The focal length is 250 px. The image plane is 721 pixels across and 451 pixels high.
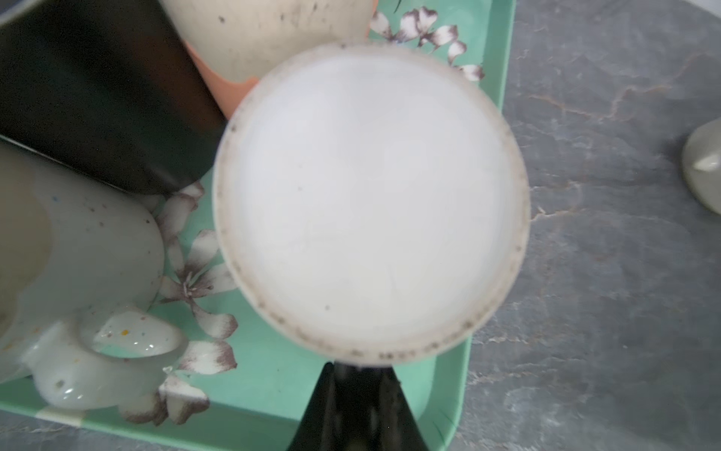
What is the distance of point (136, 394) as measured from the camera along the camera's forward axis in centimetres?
10.0

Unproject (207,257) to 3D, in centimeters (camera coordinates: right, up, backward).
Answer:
(-8.9, -1.5, -14.9)

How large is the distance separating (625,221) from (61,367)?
0.34 meters

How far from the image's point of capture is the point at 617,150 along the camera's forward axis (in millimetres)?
211

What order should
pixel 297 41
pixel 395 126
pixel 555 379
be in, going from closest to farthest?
1. pixel 395 126
2. pixel 297 41
3. pixel 555 379

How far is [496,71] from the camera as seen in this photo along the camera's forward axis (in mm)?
191

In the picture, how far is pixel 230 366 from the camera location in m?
0.14

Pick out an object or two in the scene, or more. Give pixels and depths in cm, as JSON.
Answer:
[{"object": "mug", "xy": [371, 203], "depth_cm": 5.6}]

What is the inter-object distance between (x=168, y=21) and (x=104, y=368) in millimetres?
122

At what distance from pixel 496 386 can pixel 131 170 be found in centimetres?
24.0

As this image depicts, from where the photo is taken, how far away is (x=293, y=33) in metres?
0.09

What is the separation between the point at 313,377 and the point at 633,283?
0.24 meters

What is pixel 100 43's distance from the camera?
0.08 metres

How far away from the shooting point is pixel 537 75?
0.21 metres

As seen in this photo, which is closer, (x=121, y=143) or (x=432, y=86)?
(x=432, y=86)

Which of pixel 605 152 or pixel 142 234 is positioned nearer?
pixel 142 234

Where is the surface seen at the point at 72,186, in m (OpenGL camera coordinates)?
(-0.116, 0.016, -0.102)

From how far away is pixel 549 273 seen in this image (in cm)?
18.3
